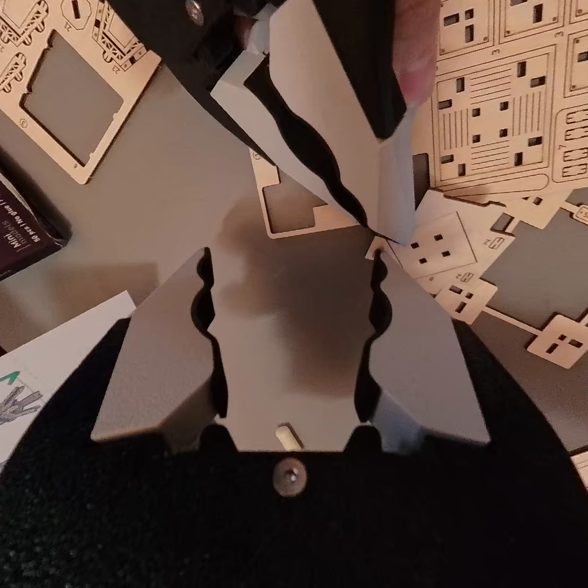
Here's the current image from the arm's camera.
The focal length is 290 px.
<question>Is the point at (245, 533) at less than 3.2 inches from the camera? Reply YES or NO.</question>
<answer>YES</answer>
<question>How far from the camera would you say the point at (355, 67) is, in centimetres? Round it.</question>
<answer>7</answer>
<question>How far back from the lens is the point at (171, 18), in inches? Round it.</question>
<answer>3</answer>
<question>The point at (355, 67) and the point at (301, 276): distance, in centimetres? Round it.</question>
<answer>11</answer>
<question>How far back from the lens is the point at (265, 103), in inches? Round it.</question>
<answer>4</answer>
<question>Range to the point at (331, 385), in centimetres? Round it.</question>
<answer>20</answer>
